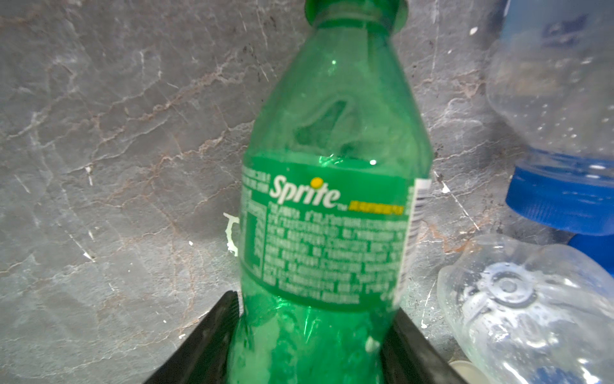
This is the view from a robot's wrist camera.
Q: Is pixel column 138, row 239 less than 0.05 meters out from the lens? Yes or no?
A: no
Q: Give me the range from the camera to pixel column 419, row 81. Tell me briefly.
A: About 0.097 meters.
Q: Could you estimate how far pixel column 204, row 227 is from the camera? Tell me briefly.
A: Around 0.112 meters.
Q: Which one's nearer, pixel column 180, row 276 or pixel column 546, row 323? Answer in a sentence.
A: That's pixel column 546, row 323.
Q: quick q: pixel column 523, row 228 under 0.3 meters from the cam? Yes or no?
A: yes
